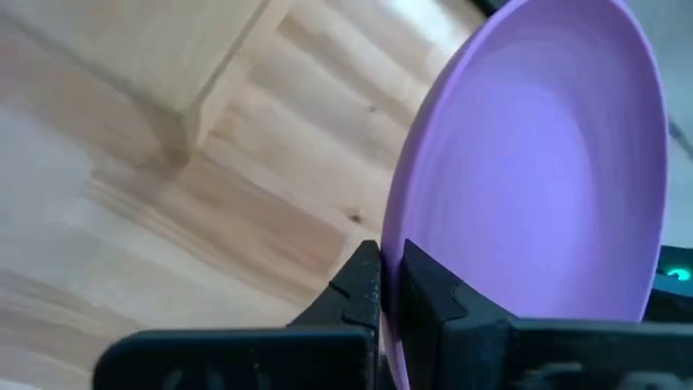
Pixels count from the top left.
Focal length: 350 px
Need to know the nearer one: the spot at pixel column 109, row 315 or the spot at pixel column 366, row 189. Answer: The spot at pixel column 109, row 315.
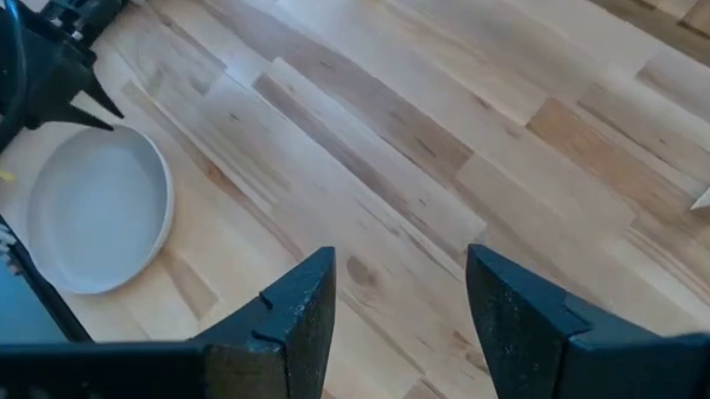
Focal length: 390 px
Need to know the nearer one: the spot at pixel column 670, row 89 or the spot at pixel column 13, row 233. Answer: The spot at pixel column 670, row 89.
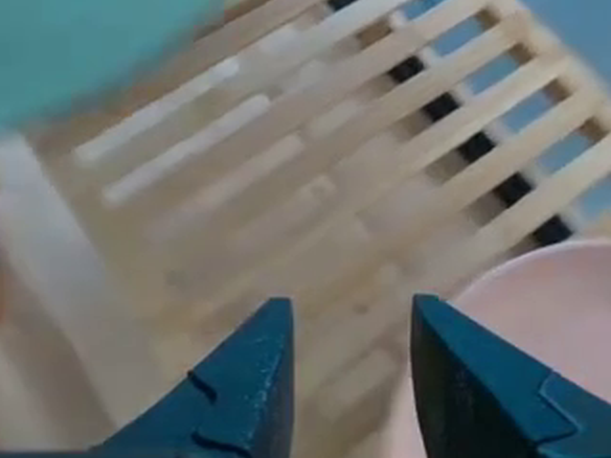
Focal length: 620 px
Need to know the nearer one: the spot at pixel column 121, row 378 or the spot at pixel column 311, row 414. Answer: The spot at pixel column 311, row 414.
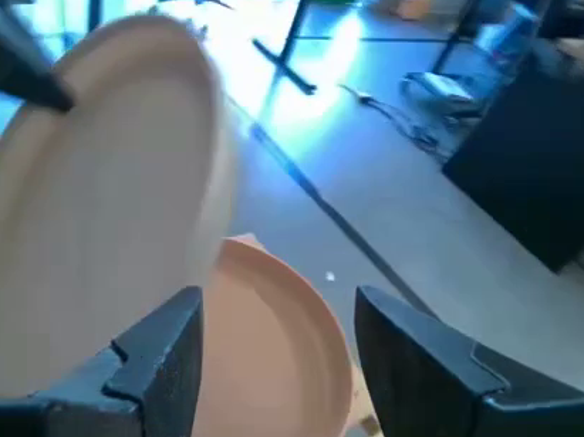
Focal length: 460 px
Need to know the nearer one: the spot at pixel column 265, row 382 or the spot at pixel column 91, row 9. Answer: The spot at pixel column 265, row 382.
